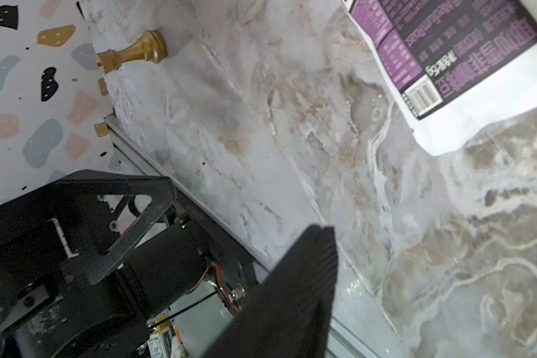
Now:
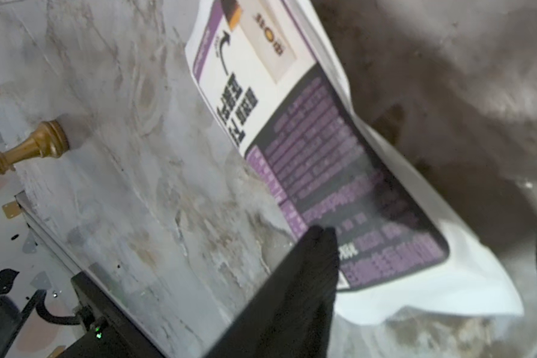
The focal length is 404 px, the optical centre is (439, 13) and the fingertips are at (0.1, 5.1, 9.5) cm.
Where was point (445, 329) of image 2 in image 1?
[521, 142]
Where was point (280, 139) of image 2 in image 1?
out of view
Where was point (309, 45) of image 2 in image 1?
out of view
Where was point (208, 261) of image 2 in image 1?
[296, 134]
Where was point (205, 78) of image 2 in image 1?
out of view
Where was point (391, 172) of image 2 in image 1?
out of view
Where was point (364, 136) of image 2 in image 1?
out of view
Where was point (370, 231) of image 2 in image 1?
[471, 31]
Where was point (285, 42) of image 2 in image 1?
out of view
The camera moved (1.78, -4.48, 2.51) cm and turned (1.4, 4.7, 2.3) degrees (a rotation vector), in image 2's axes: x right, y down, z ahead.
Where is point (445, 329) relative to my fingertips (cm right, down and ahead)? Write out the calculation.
Match in image 1: (521, 142)
Lens distortion: small
Without the rotation = (521, 142) rotated by (-1.4, -4.7, -2.3) degrees = (493, 148)
Disparity in y = 148 − 329 = -181 px
Pixels from centre = 148 − 13 = 135 px
Depth = (focal length × move down − pixels from centre × move ahead) / disparity = (404 × (-4.48) − 135 × 2.51) / (-181) = (-1809.92 − 338.85) / (-181) = -2148.77 / (-181) = 11.9 cm
Right of the camera ≈ 0.2 cm
Down from the camera ≈ 8.7 cm
Offset = (right, down, depth) − fingertips = (0.2, 8.7, 11.9) − (0.1, 5.1, 9.5) = (0.1, 3.6, 2.4) cm
Between the fingers? no
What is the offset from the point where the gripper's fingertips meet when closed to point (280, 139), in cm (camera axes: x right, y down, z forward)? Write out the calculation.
Match in image 1: out of view, so can't triangulate
Depth by eye ≈ 12.3 cm
Right of the camera ≈ -4.8 cm
Down from the camera ≈ 3.6 cm
Offset = (right, down, depth) − fingertips = (-4.8, 3.6, 12.3) − (0.1, 5.1, 9.5) = (-4.9, -1.5, 2.8) cm
Between the fingers? no
